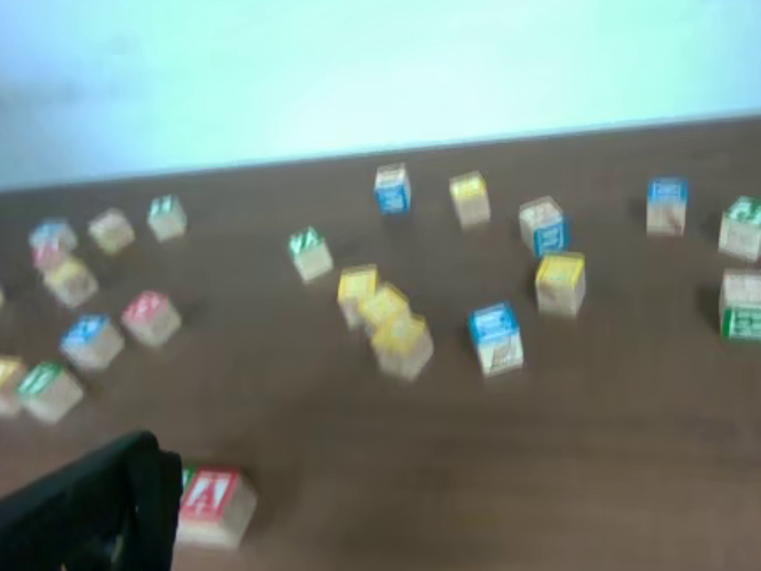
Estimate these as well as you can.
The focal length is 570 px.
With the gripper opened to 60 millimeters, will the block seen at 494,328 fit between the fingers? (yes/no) yes
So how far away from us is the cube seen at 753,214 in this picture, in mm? 431 millimeters
